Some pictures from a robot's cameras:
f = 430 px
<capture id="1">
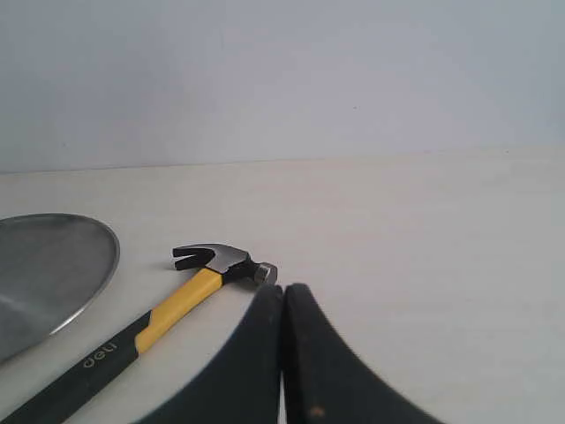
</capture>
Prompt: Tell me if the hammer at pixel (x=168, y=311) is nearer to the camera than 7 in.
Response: No

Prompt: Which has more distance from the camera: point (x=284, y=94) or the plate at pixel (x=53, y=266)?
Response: point (x=284, y=94)

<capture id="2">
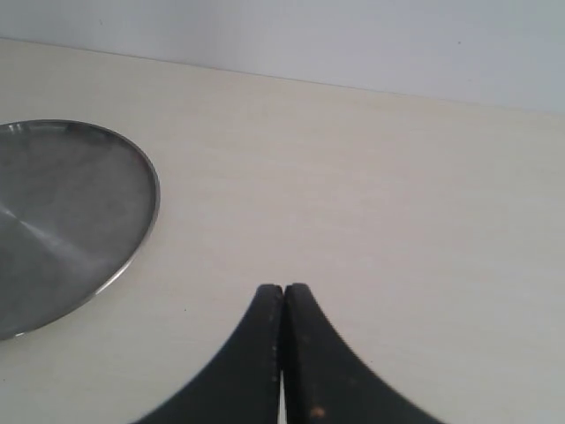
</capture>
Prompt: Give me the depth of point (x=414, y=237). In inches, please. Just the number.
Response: 17.0

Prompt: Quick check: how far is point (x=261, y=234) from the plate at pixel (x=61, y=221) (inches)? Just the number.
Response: 7.4

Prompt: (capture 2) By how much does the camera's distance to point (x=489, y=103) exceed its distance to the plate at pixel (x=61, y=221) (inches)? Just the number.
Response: 7.2

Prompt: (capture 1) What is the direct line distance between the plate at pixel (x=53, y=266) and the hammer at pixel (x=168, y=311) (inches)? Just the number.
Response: 6.8

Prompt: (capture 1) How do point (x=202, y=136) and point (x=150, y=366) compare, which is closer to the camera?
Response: point (x=150, y=366)

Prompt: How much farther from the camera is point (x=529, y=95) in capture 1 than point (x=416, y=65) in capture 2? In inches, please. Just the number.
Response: 3.4

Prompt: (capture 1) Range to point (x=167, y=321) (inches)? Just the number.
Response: 14.5

